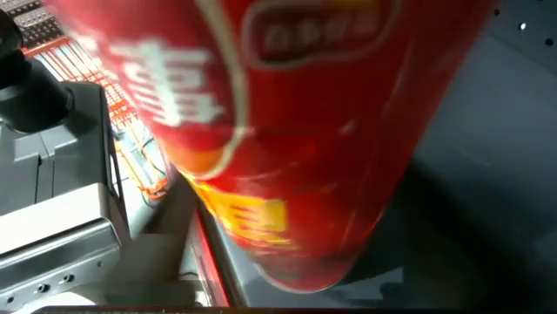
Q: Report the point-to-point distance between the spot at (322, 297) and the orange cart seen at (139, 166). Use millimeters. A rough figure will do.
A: Roughly 1228 millimeters.
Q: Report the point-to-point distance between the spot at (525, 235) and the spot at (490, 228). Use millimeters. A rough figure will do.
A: Roughly 19 millimeters.
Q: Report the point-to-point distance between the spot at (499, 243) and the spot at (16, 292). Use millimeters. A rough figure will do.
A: Roughly 452 millimeters.
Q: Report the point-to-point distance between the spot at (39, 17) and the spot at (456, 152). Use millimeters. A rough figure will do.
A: Roughly 725 millimeters.
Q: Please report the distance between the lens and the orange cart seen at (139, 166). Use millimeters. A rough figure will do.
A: Close to 1227 millimeters.
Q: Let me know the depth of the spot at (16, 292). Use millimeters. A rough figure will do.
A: I'd estimate 310 millimeters.
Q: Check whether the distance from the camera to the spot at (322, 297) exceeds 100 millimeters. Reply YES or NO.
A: YES
